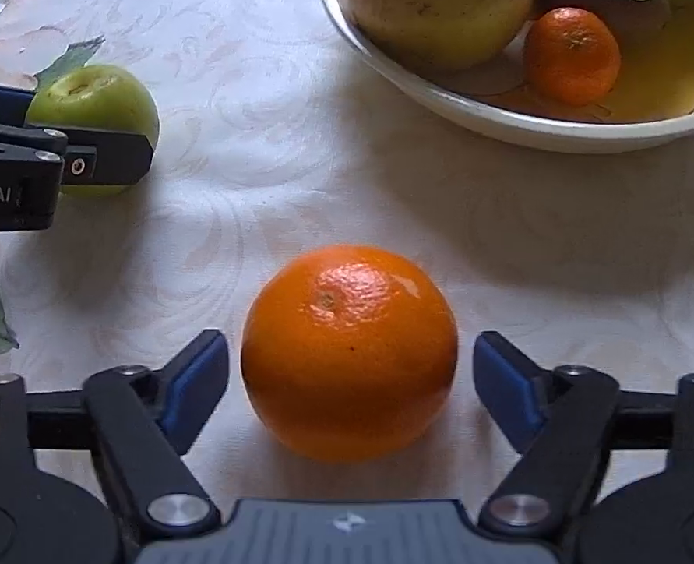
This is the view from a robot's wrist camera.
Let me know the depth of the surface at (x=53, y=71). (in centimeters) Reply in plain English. Its depth is about 26.3 centimeters.
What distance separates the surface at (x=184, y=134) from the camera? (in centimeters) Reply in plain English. Depth: 22.7 centimeters.
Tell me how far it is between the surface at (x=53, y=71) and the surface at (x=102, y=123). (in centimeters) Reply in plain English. It comes to 11.8 centimeters.
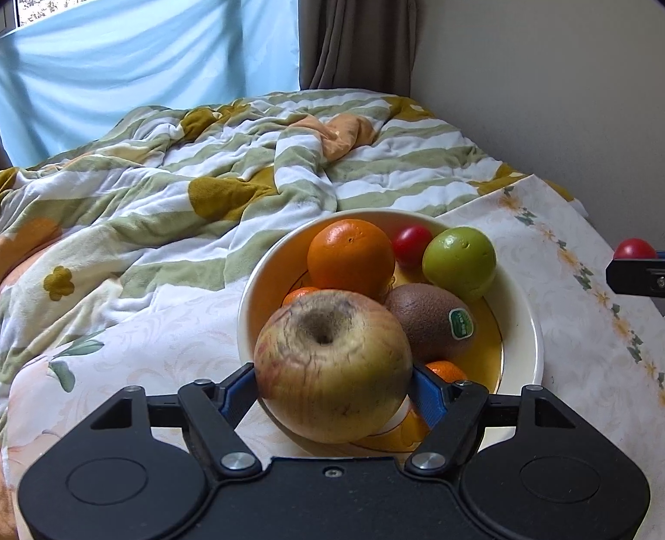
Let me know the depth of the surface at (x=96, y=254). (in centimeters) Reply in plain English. Its depth is about 46.6 centimeters.
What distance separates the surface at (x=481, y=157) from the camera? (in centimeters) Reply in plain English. Depth: 75.7 centimeters.
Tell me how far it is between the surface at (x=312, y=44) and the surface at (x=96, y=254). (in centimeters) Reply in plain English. It comes to 109.5 centimeters.
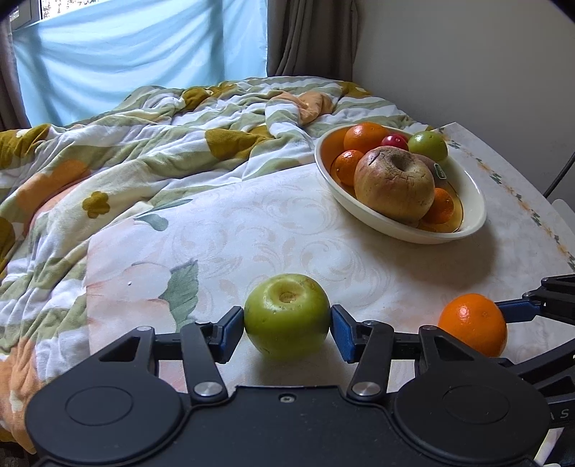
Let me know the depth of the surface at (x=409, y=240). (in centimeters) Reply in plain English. Its depth is about 21.0 centimeters.
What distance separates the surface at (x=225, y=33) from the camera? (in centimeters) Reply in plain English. Depth: 100.6 centimeters.
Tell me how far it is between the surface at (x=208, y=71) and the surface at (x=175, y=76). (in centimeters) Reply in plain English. It comes to 17.4 centimeters.
